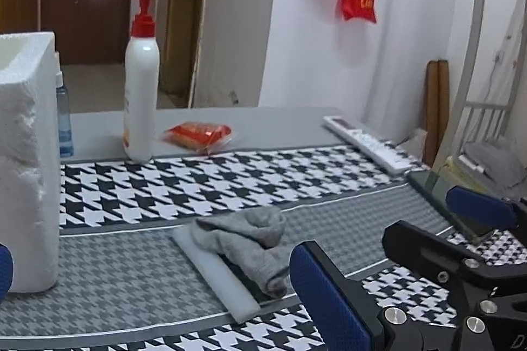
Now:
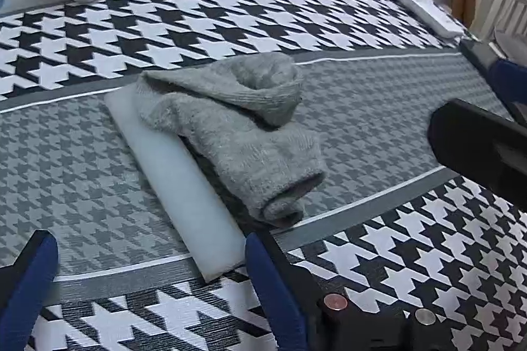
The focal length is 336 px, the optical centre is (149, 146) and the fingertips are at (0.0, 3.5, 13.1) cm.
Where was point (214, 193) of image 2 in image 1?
[240, 283]
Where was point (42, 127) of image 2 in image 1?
[132, 246]
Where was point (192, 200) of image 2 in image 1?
[228, 286]
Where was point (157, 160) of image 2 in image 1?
[208, 266]
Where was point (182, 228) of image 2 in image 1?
[224, 300]
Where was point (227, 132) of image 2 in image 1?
[247, 250]
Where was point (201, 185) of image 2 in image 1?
[233, 279]
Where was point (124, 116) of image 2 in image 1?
[185, 243]
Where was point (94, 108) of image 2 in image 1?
[163, 237]
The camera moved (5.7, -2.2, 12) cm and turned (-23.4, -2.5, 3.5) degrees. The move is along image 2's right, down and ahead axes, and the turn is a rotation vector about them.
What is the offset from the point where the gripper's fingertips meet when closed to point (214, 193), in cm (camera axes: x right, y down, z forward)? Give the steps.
In image 1: (240, 283)
Lens distortion: too large to triangulate
Estimated depth ≈ 13.6 cm
Right of the camera = (x − centre x) × depth ÷ focal length = (214 − 149) × 13.6 ÷ 336 = 2.6 cm
Down from the camera = (y − centre y) × depth ÷ focal length = (193 − 146) × 13.6 ÷ 336 = 1.9 cm
Offset = (right, down, depth) − fingertips = (2.6, 1.9, 13.6) − (0.0, 3.5, 13.1) = (2.6, -1.6, 0.5) cm
Would closing now pinch that exact spot? maybe
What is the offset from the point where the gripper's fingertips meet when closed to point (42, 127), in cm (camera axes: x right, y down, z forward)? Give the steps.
In image 1: (132, 246)
Lens distortion: small
Without the rotation = (132, 246) rotated by (23.4, 2.5, -3.5) degrees = (149, 106)
Shift in x = 149 − 42 = 107 px
Pixels from centre = 149 − 149 = 0 px
Depth = (focal length × move right − pixels from centre × move ahead) ÷ shift = (336 × 5.7 − 0 × 12) ÷ 107 = (1915.2 − 0) ÷ 107 = 1915.2 ÷ 107 = 17.9 cm
Right of the camera ≈ -5.9 cm
Down from the camera ≈ -1.0 cm
Offset = (right, down, depth) − fingertips = (-5.9, -1.0, 17.9) − (0.0, 3.5, 13.1) = (-5.9, -4.5, 4.8) cm
Would closing now pinch that exact spot? no
